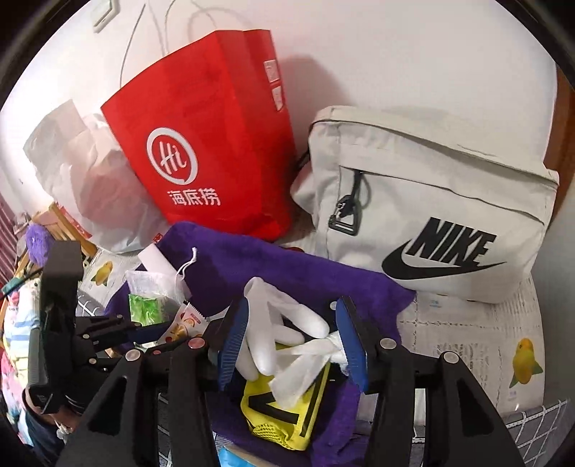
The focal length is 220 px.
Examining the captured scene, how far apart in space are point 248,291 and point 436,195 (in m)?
0.20

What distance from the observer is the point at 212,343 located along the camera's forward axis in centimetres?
7.5

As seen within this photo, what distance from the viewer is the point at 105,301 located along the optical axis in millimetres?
294

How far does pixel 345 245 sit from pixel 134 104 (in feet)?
0.97

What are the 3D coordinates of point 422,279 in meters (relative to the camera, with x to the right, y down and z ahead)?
(0.134, 0.036, 0.199)

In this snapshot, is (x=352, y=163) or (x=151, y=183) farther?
(x=151, y=183)

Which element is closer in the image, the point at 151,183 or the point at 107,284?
the point at 151,183

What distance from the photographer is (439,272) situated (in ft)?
0.61

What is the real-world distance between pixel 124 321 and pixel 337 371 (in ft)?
0.74

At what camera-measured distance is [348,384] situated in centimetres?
15.8

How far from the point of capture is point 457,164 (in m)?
0.15

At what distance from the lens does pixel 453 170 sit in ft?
0.50

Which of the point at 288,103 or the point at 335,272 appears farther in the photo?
the point at 288,103

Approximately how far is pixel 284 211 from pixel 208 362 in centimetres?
23.2

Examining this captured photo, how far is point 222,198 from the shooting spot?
25.8 centimetres

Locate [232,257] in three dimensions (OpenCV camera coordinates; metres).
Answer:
(-0.081, 0.017, 0.294)

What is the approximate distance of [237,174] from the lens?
0.23 metres

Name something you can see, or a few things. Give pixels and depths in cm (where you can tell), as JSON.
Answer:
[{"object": "glove", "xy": [283, 330], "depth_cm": 17.8}, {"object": "yellow pouch", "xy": [283, 412], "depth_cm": 15.2}, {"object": "towel", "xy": [287, 262], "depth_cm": 25.7}, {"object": "grey Nike bag", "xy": [431, 223], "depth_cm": 17.0}, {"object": "white plastic bag", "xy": [72, 172]}, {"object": "sachet", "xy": [183, 327], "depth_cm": 19.3}]
